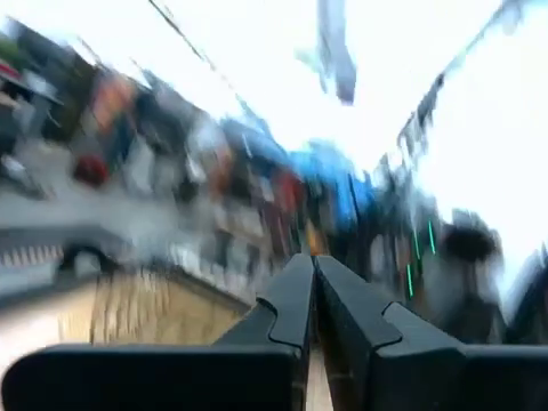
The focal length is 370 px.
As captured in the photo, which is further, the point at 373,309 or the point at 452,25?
the point at 452,25

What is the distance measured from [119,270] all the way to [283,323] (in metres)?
0.690

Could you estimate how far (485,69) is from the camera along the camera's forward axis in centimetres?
284.5

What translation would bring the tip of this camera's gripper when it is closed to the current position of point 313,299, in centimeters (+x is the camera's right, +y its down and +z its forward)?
(-0.5, 0.1, -2.7)

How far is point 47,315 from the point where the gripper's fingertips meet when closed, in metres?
0.500

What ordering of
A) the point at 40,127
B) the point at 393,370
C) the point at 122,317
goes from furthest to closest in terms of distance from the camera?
1. the point at 40,127
2. the point at 122,317
3. the point at 393,370

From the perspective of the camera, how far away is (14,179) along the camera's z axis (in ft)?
11.927

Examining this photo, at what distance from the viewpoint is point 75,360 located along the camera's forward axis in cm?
3.5

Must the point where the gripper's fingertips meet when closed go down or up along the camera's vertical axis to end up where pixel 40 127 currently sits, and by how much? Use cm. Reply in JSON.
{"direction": "up", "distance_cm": 85.5}

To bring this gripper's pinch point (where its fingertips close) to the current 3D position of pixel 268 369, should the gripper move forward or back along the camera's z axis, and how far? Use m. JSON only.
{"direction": "back", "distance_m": 0.075}

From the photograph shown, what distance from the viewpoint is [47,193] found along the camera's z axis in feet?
12.698

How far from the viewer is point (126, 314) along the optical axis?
0.570m

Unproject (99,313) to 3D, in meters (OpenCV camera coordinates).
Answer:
(-0.254, 0.157, 0.542)

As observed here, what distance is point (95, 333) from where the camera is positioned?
0.488m

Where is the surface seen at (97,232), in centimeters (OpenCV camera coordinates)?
(-163.2, 25.0, 345.7)

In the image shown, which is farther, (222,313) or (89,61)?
(89,61)

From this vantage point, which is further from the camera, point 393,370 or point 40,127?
point 40,127

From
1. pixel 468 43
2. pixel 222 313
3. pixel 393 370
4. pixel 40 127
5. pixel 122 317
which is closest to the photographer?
pixel 393 370

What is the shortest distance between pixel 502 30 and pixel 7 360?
11.322ft

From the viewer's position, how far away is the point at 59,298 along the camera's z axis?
0.534 meters

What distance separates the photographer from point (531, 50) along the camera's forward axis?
8.631 feet

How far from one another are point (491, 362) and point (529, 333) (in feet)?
2.630

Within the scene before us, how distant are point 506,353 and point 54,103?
478.5 cm

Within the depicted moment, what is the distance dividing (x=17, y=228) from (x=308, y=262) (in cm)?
333.2

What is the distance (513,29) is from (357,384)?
3.465m

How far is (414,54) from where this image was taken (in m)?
3.168

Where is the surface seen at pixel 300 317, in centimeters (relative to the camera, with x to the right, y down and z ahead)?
(0.5, 2.0, 6.7)
